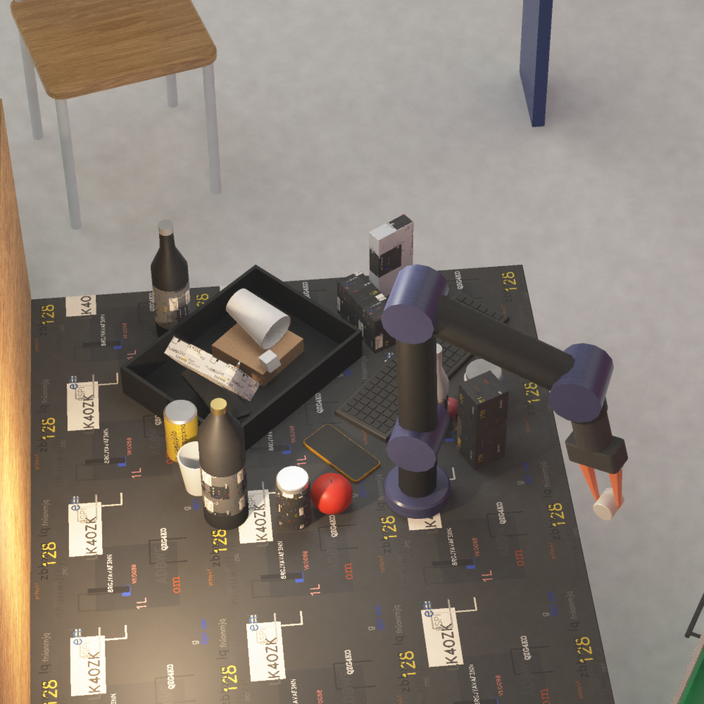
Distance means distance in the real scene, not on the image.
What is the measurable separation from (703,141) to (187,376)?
2110 mm

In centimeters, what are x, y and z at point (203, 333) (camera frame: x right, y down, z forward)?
(-31.0, -3.9, 491.2)

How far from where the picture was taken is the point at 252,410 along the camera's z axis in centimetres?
475.6

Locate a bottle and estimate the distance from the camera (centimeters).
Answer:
[223, 468], 441.2 centimeters

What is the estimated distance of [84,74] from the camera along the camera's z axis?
5775 millimetres

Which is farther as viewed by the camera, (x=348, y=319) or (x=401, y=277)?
(x=348, y=319)

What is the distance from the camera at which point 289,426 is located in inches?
186.17

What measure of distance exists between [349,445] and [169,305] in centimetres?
48.5

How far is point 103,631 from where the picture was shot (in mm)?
4371

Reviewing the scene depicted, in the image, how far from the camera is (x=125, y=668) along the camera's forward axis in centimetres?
431.2

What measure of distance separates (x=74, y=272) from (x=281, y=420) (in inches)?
54.42

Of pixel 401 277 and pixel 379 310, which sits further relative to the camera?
pixel 379 310

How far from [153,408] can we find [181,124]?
1767mm

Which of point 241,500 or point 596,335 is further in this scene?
point 596,335

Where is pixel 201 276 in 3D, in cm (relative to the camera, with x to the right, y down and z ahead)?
(-38.0, -19.1, 593.7)

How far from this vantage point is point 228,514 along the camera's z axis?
14.794ft

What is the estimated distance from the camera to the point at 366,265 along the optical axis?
19.550ft

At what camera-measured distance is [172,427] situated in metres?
4.59
